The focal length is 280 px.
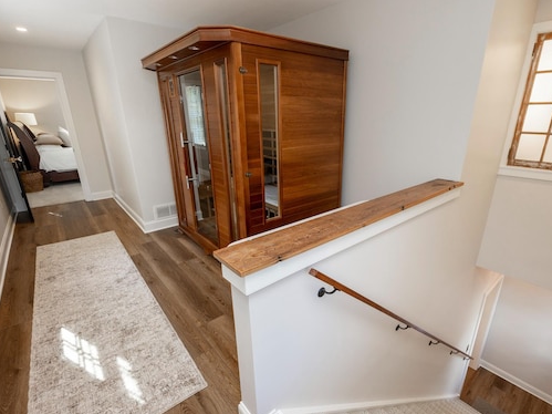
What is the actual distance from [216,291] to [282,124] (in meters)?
1.59

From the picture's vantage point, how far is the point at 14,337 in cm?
212

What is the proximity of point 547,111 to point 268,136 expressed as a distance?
8.05 feet

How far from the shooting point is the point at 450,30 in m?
1.99

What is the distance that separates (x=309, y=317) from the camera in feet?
4.21

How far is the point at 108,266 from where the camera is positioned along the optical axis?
9.95ft

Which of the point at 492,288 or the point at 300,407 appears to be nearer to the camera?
the point at 300,407

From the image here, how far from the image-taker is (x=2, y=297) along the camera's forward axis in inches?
102

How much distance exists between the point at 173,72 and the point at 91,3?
88 cm

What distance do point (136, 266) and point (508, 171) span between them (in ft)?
12.6

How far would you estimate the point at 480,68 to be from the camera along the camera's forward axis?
6.15ft

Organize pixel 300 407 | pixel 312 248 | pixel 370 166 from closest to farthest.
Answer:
pixel 312 248
pixel 300 407
pixel 370 166

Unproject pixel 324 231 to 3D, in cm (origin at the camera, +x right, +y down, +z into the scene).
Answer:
(22, 11, 123)

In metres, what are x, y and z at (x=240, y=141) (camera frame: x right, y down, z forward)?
(-0.27, -0.51, 2.21)

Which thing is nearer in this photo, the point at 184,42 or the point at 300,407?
the point at 300,407

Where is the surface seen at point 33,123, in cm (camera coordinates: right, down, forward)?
(-623, -214, 771)

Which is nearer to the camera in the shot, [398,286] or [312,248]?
[312,248]

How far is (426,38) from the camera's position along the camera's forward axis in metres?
2.13

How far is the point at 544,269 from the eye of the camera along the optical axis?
2.53 m

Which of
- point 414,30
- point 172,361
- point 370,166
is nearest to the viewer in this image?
point 172,361

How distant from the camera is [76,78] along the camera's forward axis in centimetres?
480

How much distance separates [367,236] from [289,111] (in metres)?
1.40

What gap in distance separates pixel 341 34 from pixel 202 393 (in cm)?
316
